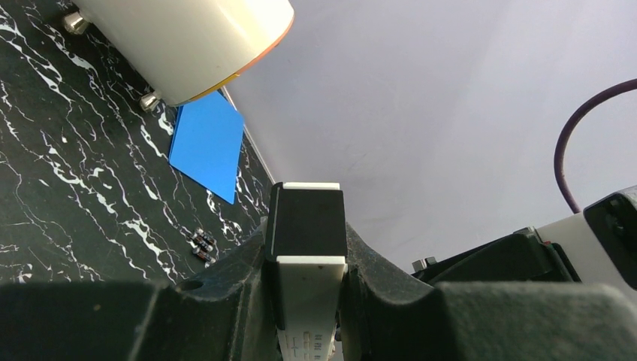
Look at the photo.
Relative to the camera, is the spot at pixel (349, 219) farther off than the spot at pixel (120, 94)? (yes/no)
Yes

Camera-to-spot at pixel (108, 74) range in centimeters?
45 centimetres

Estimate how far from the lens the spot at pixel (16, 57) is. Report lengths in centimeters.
35 centimetres

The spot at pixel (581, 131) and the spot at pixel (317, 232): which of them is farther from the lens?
The spot at pixel (581, 131)

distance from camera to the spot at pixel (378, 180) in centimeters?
83 centimetres

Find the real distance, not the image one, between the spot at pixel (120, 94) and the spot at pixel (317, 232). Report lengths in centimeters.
48 centimetres

